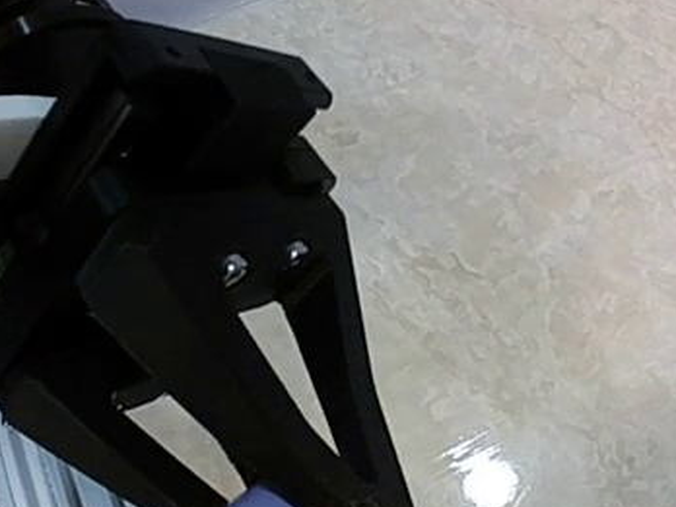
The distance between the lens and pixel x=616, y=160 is 49.1 centimeters.
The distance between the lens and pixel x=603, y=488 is 38.9 centimeters.
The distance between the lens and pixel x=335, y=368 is 14.0 centimeters.
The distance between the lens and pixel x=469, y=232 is 47.2 centimeters.
